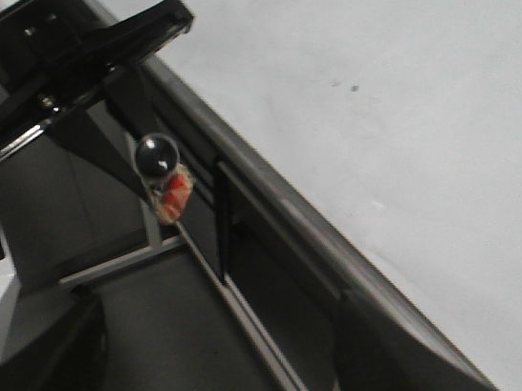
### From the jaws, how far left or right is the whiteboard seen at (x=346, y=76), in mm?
Just about 109 mm right.

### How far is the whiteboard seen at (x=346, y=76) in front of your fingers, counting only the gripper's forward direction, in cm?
Close to 31.7 cm.

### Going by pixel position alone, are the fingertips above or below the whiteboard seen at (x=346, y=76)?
In the frame, the fingertips are below the whiteboard seen at (x=346, y=76).

